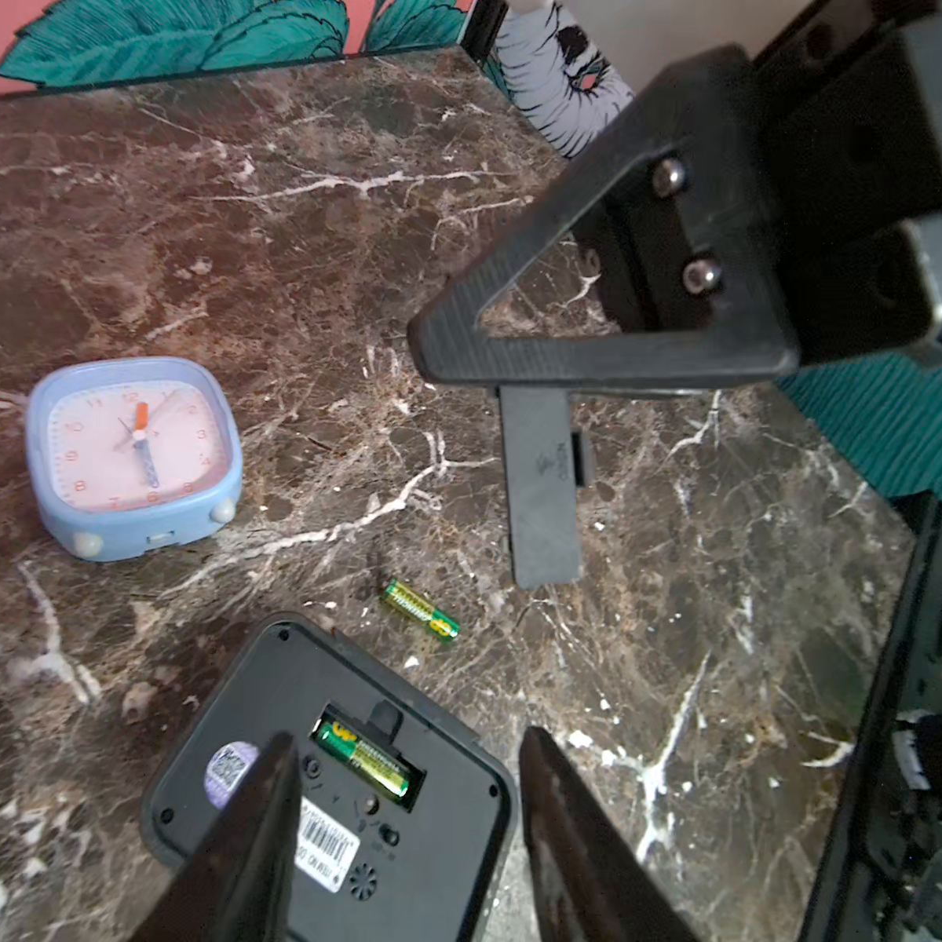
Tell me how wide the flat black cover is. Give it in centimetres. 1.7 centimetres
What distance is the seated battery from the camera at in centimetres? 24.1 centimetres
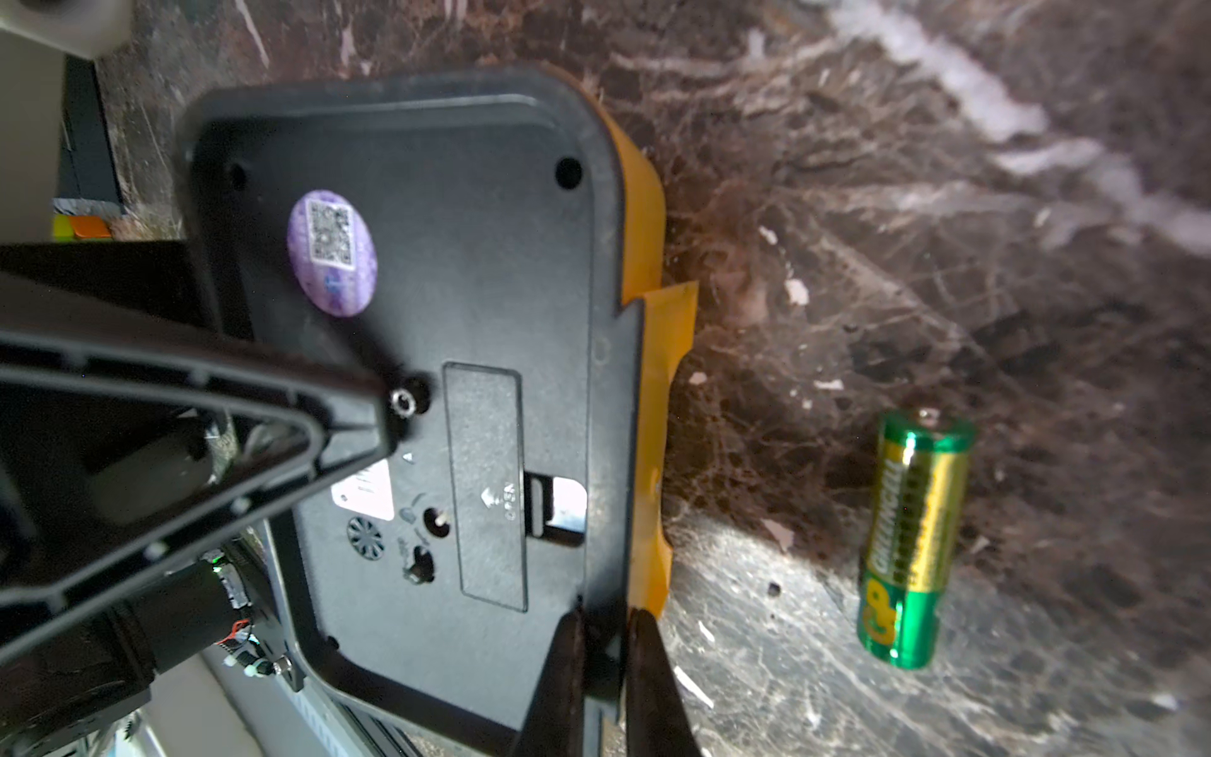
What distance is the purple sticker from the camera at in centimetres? 10.0 centimetres
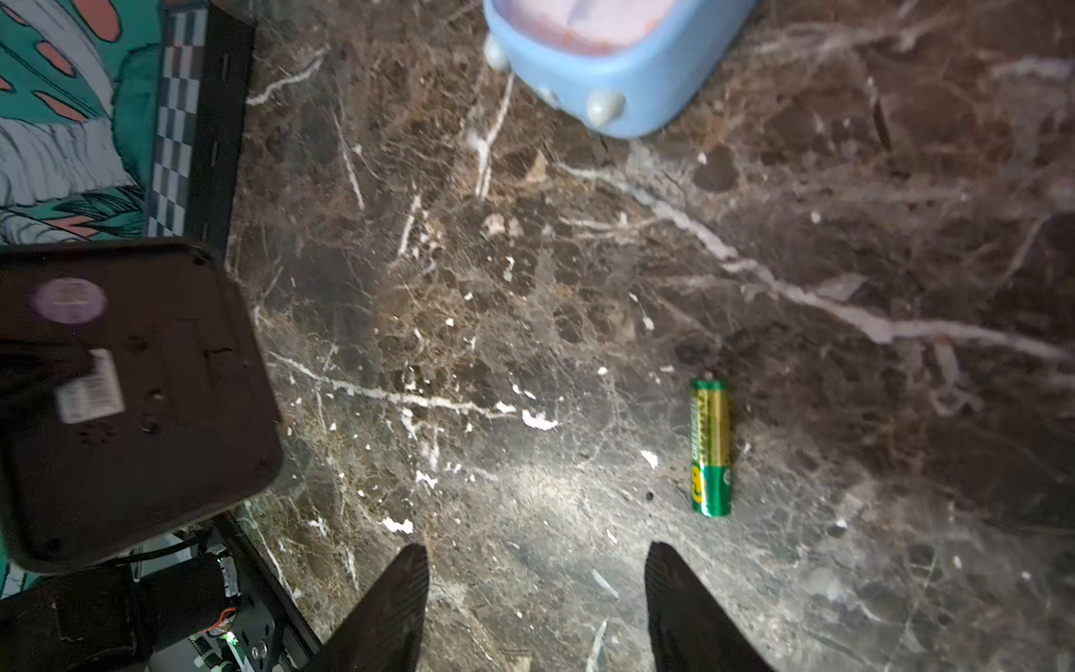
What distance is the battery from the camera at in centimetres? 13.9 centimetres
